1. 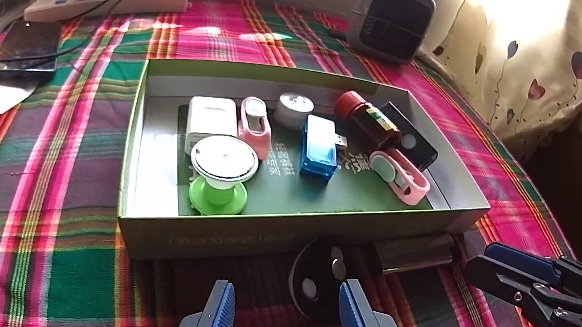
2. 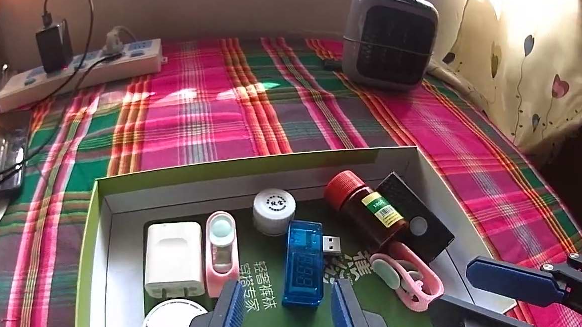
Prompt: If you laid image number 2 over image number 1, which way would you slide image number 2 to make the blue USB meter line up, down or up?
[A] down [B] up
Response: B

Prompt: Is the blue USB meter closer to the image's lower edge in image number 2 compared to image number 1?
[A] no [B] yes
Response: B

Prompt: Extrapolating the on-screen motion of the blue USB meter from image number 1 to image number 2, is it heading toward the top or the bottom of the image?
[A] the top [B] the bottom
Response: B

